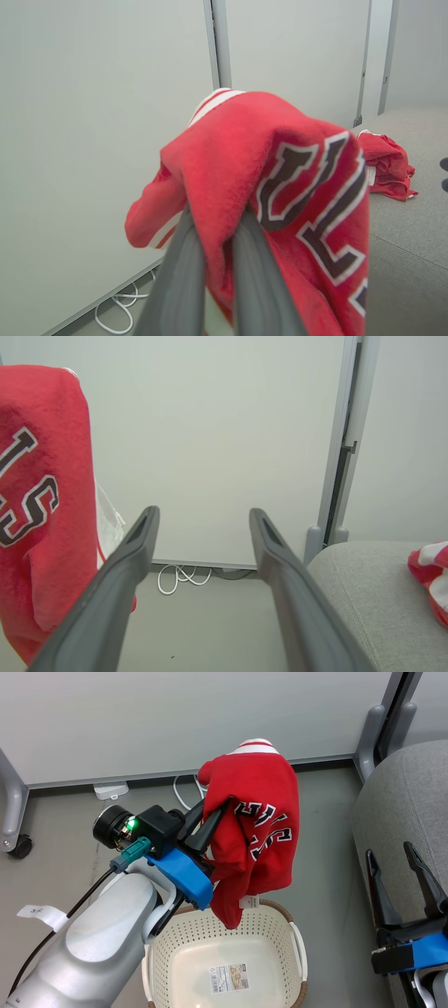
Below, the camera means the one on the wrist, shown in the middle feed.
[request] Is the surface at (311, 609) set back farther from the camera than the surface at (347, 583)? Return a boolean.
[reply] false
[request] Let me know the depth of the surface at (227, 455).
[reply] 66.7 cm
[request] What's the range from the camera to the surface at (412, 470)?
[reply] 64.4 cm
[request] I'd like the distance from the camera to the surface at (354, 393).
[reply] 59.1 cm
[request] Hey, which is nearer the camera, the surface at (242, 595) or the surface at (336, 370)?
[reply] the surface at (336, 370)
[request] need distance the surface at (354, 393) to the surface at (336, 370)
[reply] 7.8 cm
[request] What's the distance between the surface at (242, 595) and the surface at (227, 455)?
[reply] 47.5 cm
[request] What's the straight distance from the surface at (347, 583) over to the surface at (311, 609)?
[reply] 36.4 cm
